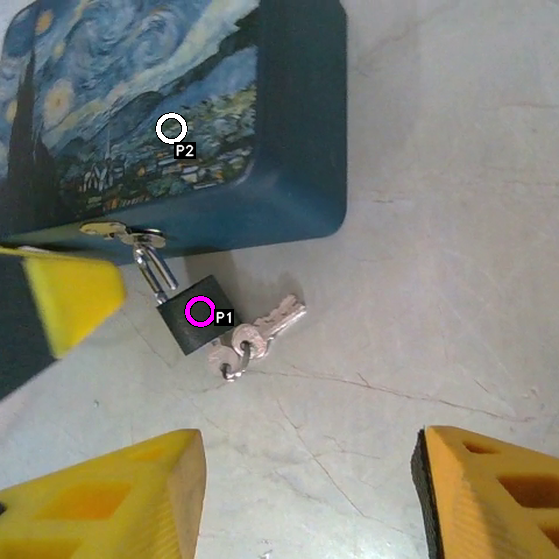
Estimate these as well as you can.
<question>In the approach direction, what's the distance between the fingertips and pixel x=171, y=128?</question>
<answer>approx. 10.8 cm</answer>
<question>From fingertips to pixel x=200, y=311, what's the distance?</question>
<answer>approx. 13.6 cm</answer>
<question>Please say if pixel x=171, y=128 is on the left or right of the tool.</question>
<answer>left</answer>
